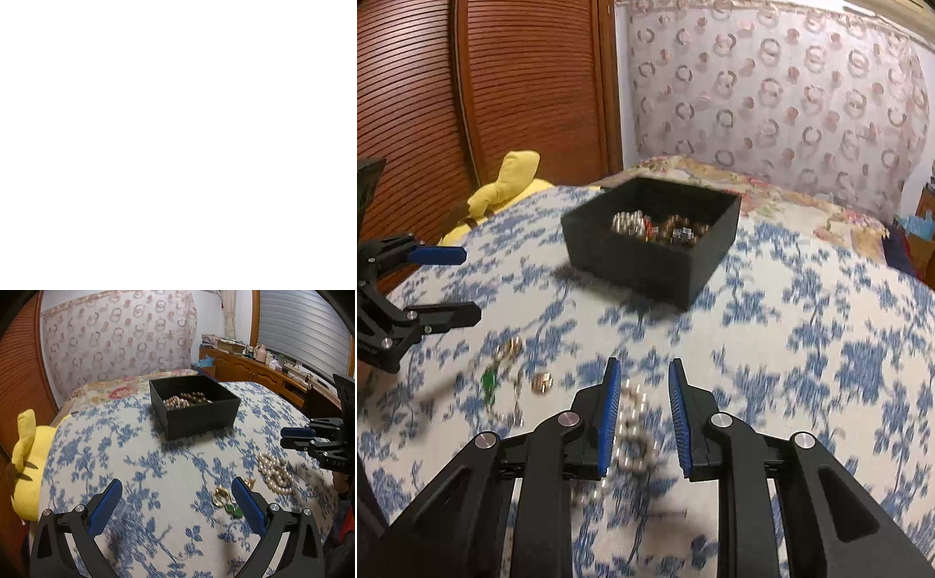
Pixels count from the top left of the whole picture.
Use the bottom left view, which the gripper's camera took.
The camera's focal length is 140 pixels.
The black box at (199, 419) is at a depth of 197 millimeters.
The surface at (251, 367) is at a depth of 1213 millimeters.
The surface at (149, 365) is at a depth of 1819 millimeters.
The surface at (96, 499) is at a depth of 75 millimeters.
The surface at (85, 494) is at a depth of 138 millimeters.
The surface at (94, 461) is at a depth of 177 millimeters.
